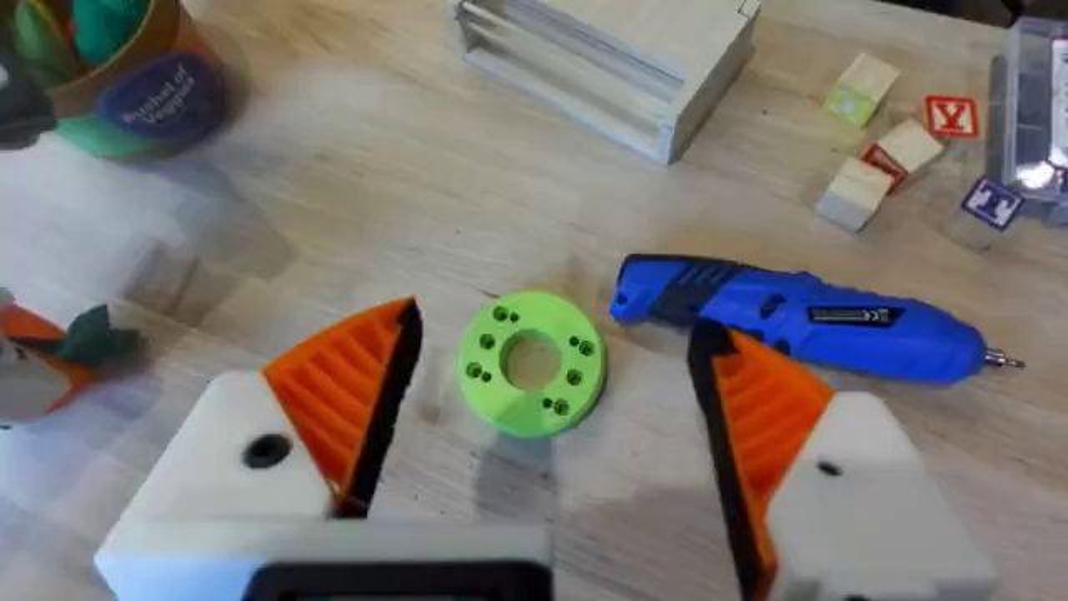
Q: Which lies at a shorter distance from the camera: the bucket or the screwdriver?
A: the screwdriver
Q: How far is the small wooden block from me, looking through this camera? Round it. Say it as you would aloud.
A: fifteen inches
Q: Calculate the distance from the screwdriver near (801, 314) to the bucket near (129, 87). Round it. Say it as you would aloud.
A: seventeen inches
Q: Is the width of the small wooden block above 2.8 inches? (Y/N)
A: N
